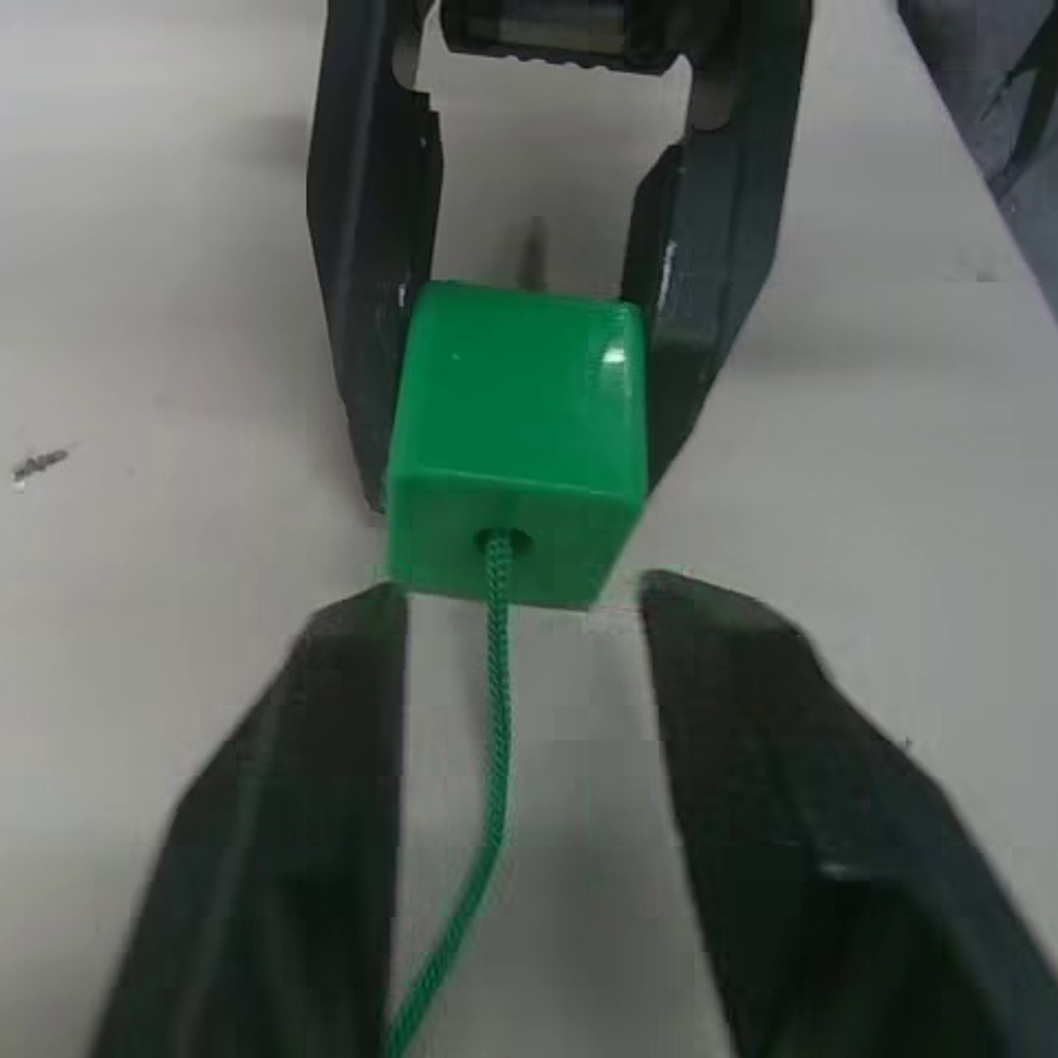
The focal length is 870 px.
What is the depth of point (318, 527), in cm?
11.9
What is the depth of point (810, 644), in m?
0.077
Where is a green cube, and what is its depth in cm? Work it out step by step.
Location: (519, 446)
Endpoints: (393, 433), (647, 462)
Apparent size = √((647 − 393)² + (462 − 433)²) = 256 px
True size ≈ 2.8 cm
Depth = focal length × true size / apparent size = 870 × 2.8 / 256 = 9.5 cm
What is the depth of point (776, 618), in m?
0.080
